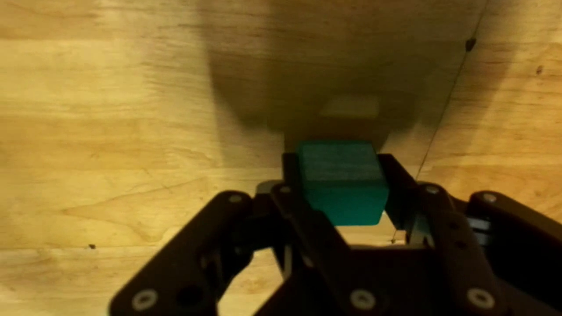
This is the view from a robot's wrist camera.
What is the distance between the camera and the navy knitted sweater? Not visible
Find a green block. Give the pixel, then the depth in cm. (344,182), 13.2 cm
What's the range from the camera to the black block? No black block in this image
